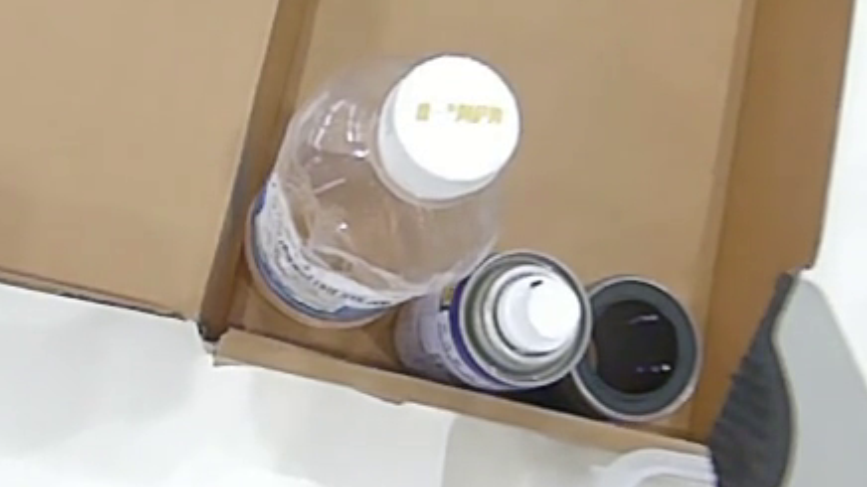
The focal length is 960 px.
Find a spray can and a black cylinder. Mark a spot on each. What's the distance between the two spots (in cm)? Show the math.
Spray can: pixel (508, 323), depth ≈ 29.8 cm
Black cylinder: pixel (637, 362), depth ≈ 33.4 cm
Offset across the image ≈ 5.5 cm
Depth offset = 33.4 - 29.8 = 3.6 cm
Total distance = √(offset across the image² + depth offset²) = √(5.5² + 3.6²) = 6.6 cm
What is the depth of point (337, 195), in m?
0.26
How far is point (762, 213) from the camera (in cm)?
39.0
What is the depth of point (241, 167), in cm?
32.6
